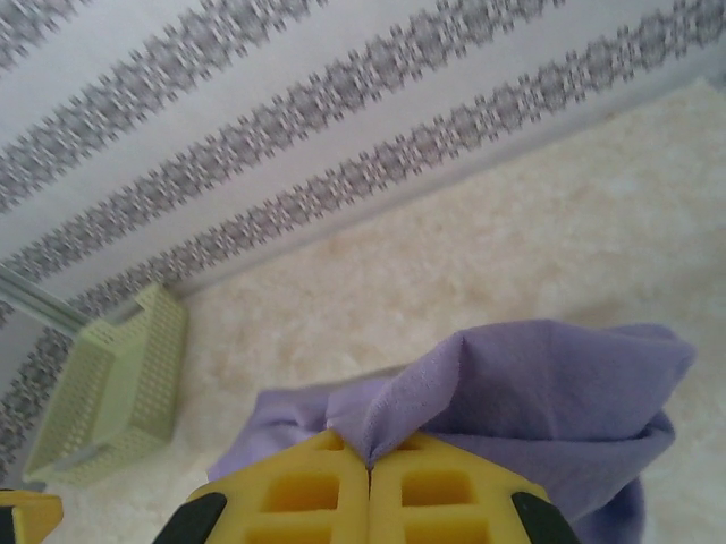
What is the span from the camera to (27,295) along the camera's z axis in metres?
0.862

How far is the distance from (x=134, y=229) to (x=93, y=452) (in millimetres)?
361

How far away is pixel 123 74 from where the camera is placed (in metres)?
0.572

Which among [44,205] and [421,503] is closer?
[421,503]

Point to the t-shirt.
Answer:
[545, 385]

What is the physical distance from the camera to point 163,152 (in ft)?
2.155

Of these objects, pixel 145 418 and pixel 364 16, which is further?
pixel 145 418

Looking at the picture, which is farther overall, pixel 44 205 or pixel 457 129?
pixel 44 205

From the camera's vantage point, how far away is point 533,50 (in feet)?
1.797

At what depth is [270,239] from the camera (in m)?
0.781

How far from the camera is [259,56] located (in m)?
0.556

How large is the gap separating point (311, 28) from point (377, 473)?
0.572m

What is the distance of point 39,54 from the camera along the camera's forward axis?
554 millimetres

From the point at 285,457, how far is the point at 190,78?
2.024ft

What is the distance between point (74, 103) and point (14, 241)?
34.1 cm

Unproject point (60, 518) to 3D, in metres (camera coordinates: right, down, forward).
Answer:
(-0.215, 0.172, 0.314)

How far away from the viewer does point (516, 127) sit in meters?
0.624

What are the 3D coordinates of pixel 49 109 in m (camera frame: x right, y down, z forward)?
(-0.431, -0.230, 0.606)
